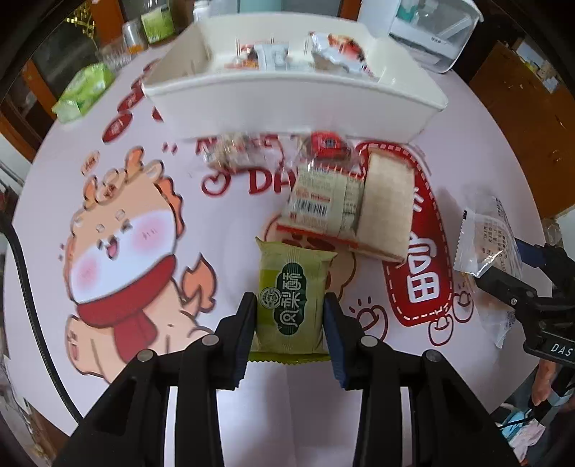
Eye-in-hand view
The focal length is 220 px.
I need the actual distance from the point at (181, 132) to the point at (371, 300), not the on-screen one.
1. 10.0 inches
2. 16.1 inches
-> 1. 10.0 inches
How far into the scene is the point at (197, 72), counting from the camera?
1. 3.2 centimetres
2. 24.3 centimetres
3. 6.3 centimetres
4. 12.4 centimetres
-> 2. 24.3 centimetres
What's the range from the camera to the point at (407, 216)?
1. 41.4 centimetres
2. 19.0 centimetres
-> 2. 19.0 centimetres
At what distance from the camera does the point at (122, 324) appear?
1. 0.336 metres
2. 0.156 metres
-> 2. 0.156 metres
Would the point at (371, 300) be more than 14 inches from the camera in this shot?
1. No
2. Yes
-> 1. No
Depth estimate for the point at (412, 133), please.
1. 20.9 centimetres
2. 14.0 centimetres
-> 1. 20.9 centimetres
